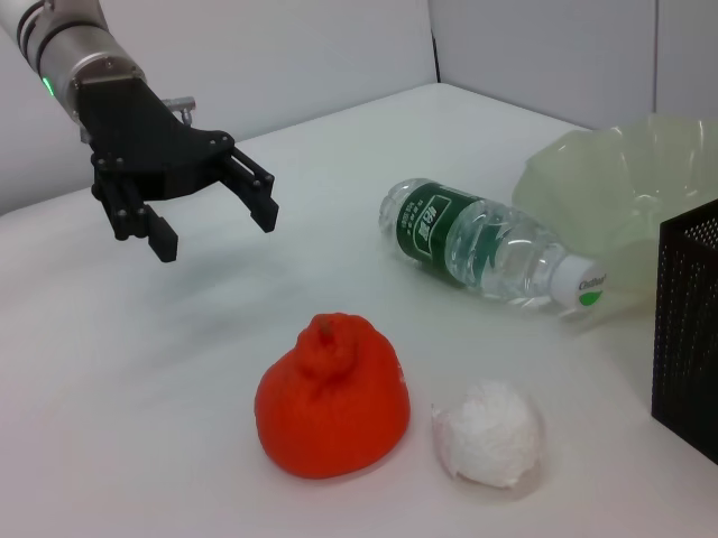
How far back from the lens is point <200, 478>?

Around 37.0 cm.

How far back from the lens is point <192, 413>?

Around 41.9 cm.

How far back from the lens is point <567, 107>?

Around 71.5 cm.

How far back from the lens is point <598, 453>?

Around 33.6 cm.

